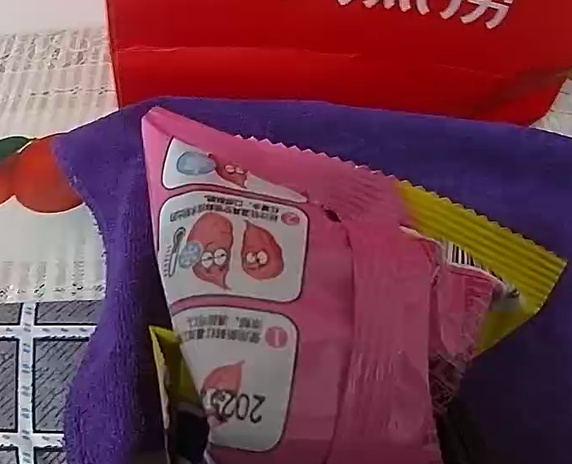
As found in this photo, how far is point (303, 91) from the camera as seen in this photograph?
223 millimetres

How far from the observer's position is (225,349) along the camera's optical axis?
82 millimetres

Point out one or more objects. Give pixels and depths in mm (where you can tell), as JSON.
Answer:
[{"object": "yellow-edged packet", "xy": [473, 255]}, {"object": "pink snack packet", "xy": [327, 367], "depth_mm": 83}]

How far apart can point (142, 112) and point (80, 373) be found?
99 millimetres

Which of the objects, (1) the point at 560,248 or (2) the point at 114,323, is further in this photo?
(1) the point at 560,248

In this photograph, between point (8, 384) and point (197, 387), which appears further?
point (8, 384)

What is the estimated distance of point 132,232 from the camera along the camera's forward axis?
0.538 feet

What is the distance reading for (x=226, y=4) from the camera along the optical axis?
18.9 centimetres

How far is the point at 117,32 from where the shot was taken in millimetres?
192

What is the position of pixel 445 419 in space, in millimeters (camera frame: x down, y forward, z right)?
(35, 92, 30)

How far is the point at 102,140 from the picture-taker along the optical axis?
18.5cm

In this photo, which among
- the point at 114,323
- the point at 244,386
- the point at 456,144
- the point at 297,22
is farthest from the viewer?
the point at 456,144

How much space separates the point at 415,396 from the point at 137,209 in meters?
0.117

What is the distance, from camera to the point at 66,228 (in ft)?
0.666

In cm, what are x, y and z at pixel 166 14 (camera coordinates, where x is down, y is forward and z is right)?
(-8.5, 18.9, -4.7)

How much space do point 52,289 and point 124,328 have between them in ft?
0.190

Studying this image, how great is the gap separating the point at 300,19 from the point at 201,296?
0.148m

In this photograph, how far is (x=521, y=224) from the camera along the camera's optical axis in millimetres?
230
